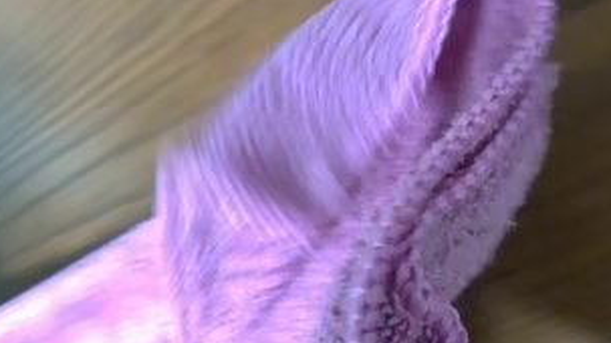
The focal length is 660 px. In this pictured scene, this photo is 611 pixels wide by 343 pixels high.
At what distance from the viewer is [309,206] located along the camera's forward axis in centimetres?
16.0

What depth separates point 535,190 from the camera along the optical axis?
0.137 m

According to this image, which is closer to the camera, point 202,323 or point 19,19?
point 202,323

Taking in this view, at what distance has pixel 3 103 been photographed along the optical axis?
27.6 centimetres

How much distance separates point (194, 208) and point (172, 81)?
49 mm

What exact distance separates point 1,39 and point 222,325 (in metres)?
0.175

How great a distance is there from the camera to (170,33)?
0.216 meters

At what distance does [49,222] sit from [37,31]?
7.6cm

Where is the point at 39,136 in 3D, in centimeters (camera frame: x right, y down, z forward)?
(-10.1, -1.3, 25.7)

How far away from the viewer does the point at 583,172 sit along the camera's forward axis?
13.1cm

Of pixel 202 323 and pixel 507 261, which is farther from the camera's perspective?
pixel 202 323

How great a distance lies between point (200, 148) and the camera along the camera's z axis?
0.188m

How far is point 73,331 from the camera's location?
0.207 m

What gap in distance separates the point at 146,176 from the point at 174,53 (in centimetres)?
4.0

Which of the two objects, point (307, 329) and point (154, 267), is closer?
point (307, 329)

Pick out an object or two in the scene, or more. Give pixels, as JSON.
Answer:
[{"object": "doubled hem", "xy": [410, 303]}]

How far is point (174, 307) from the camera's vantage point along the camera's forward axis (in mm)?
187

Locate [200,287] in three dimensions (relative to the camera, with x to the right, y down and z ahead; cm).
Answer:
(-2.9, 3.2, 18.2)
